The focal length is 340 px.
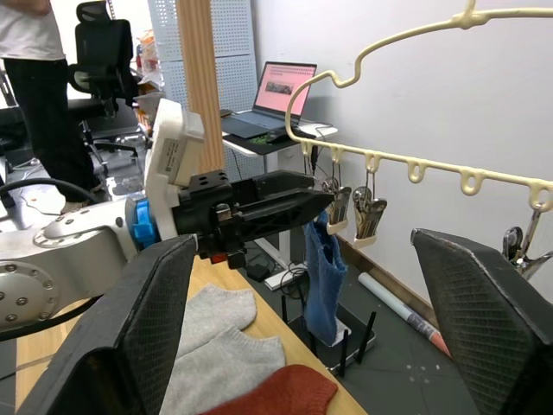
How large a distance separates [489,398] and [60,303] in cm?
23.9

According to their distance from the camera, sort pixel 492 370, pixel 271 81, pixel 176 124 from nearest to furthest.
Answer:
pixel 492 370
pixel 176 124
pixel 271 81

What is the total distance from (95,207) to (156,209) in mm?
56

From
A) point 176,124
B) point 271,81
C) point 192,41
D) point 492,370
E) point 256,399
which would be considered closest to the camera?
point 492,370

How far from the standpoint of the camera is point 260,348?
0.391 meters

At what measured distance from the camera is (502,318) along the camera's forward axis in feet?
0.218

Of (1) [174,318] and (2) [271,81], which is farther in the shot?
(2) [271,81]

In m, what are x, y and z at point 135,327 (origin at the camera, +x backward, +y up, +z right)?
(-0.064, -0.023, -0.027)

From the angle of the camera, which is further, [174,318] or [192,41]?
[192,41]

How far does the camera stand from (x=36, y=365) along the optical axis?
38.8 cm

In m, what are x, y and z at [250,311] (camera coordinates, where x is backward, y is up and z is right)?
(-0.445, -0.141, -0.035)

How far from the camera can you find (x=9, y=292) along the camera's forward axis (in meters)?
0.198

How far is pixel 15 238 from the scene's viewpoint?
21.7 cm

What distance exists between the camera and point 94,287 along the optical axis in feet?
0.736

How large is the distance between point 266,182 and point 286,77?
130.5cm

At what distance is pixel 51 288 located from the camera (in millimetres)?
211

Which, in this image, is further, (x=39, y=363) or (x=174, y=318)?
(x=39, y=363)

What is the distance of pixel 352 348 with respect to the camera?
3.502ft

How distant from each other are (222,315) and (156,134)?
307mm

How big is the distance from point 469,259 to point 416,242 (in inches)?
1.03

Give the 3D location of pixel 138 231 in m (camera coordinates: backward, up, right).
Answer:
(-0.223, -0.017, -0.091)

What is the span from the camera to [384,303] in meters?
1.294

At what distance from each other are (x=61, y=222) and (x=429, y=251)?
0.230 meters
